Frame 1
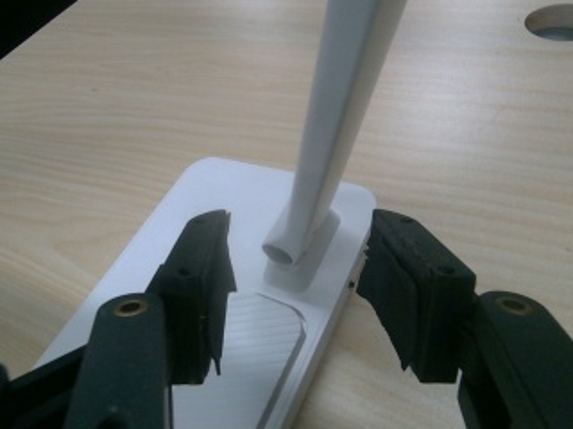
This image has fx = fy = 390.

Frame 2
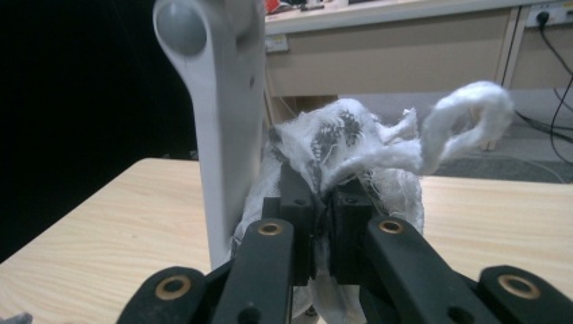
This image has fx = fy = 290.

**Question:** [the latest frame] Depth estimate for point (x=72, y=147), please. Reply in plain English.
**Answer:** Estimated at 102.5 centimetres.

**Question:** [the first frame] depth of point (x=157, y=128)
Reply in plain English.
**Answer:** About 29.4 centimetres.

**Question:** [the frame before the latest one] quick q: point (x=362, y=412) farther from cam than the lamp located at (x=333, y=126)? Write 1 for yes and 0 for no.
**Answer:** 1

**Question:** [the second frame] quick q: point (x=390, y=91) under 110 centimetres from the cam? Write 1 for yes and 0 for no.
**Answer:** 0

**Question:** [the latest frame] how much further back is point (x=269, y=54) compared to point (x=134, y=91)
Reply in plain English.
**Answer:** Point (x=269, y=54) is farther by 38.2 centimetres.

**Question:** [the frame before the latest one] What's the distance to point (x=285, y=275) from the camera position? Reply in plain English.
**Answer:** It's roughly 17.1 centimetres from the lens.

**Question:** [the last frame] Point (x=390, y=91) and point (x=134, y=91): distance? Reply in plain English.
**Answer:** ~119.5 centimetres

